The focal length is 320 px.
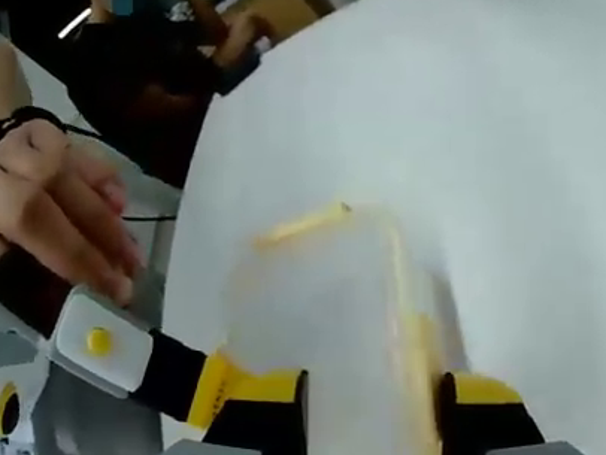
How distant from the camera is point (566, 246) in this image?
0.131 metres

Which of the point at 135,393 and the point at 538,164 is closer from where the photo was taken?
the point at 135,393

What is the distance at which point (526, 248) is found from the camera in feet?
0.482

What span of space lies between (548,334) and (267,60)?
540 millimetres

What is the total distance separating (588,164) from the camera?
0.135 meters

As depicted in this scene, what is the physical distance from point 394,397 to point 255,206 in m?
0.221

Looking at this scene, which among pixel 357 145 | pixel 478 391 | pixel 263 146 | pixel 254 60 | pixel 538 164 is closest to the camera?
pixel 478 391

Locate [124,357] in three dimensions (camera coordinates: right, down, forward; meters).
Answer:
(-0.058, 0.039, 0.083)

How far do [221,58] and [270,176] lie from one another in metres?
0.721

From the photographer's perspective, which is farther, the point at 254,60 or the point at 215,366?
the point at 254,60

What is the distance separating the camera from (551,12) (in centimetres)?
18.9

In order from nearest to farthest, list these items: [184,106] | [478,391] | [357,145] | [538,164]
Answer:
[478,391], [538,164], [357,145], [184,106]

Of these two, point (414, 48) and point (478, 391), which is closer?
point (478, 391)

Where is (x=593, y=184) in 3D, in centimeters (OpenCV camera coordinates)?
(17.1, -2.9, 12.9)

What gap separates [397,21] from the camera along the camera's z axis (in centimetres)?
32.1

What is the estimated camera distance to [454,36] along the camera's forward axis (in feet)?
0.828

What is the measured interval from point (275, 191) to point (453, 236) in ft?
0.590

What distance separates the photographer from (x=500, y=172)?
17.4 centimetres

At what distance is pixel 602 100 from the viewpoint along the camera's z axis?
0.137m

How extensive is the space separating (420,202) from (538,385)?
0.140 meters

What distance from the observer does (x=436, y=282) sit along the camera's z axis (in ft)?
0.574

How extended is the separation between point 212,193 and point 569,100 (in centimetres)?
38.7

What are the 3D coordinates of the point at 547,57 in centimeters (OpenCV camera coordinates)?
(19.4, -14.9, 17.8)
